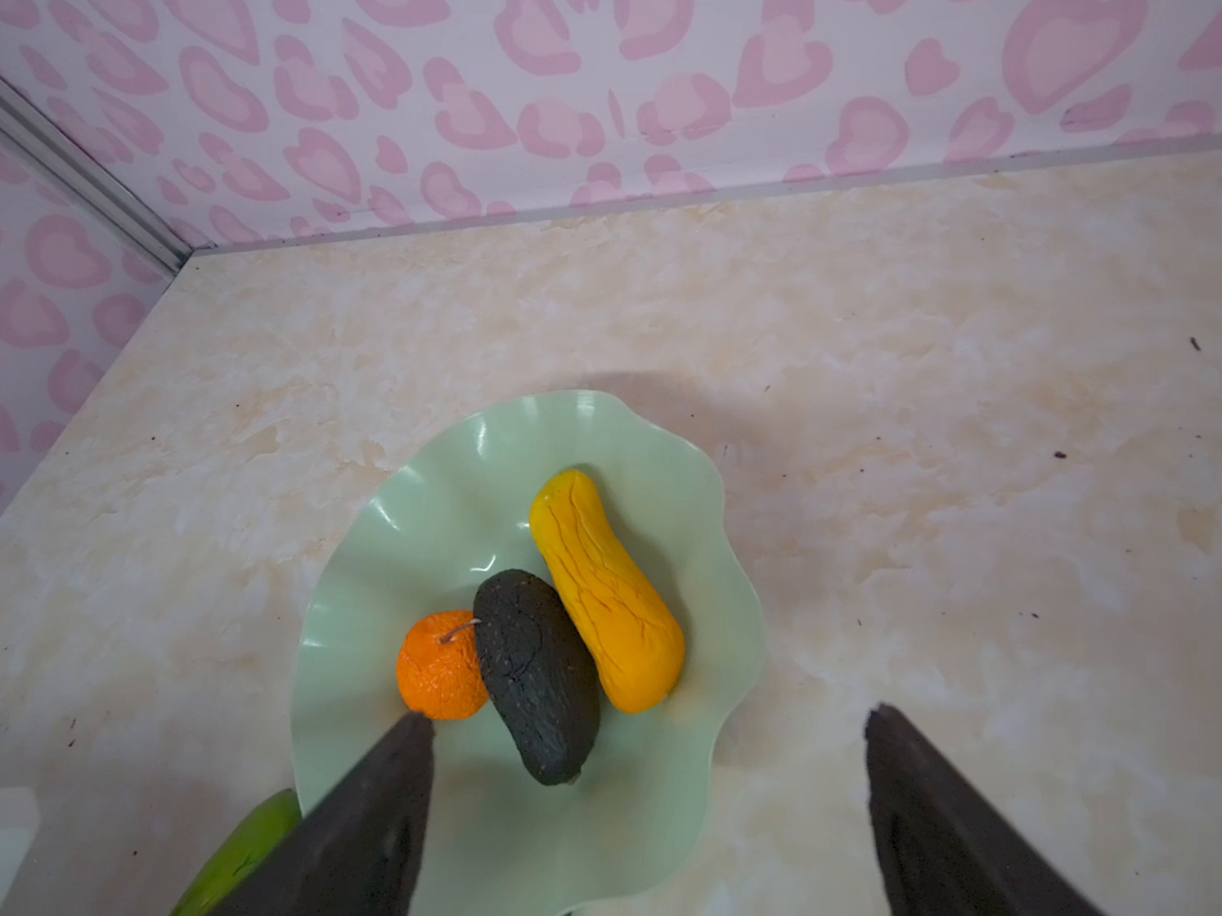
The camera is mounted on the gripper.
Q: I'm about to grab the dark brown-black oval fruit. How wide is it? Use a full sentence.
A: To fit around the dark brown-black oval fruit, the fingers should spread 4.7 cm.
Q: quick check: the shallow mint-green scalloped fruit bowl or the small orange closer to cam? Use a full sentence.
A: In the comparison between the shallow mint-green scalloped fruit bowl and the small orange, the closer to the camera is the shallow mint-green scalloped fruit bowl.
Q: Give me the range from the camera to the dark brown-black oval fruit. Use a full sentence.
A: The dark brown-black oval fruit has a depth from the camera of 24.8 cm.
